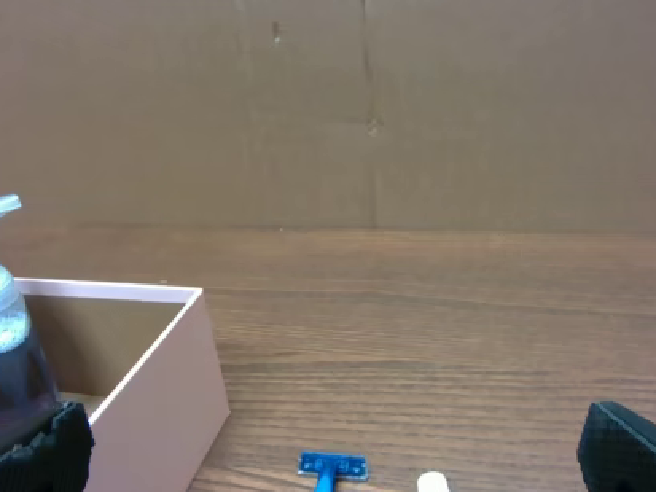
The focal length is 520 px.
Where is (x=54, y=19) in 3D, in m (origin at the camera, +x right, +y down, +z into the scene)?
(-0.332, -0.275, 0.622)

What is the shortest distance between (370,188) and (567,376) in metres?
0.327

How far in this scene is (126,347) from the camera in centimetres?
36.4

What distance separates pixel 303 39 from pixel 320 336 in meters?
0.333

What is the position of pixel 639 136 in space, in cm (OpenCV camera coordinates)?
(32.8, -11.6, 54.0)

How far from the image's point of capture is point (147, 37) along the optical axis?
0.608 m

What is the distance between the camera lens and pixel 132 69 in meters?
0.629

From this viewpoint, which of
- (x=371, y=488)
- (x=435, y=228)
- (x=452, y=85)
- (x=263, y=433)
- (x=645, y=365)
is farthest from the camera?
(x=435, y=228)

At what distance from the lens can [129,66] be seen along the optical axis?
62.7cm

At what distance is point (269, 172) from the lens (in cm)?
65.1

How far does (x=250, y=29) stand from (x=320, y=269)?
11.11 inches

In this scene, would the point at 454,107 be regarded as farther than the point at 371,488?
Yes

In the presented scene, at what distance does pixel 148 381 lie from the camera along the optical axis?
10.57 inches

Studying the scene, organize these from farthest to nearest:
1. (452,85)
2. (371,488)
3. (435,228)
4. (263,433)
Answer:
(435,228) → (452,85) → (263,433) → (371,488)

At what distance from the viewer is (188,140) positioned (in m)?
0.655

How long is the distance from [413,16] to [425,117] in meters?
0.106

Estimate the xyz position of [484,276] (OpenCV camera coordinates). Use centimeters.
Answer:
(15.8, 3.1, 52.2)

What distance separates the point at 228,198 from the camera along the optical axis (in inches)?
26.70

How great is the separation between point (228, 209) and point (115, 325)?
34.5cm

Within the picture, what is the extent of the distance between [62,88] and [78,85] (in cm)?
2.4

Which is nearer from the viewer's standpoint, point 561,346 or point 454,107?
point 561,346

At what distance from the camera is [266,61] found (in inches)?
23.27

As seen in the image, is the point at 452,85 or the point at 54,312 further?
the point at 452,85
